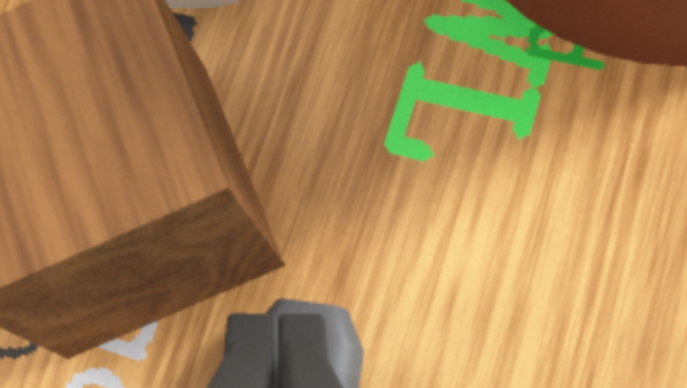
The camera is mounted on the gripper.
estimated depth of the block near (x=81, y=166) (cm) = 15.1
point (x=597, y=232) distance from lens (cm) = 18.1
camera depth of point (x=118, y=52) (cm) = 15.6
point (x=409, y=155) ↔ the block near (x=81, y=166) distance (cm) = 6.4
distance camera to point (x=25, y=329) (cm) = 16.5
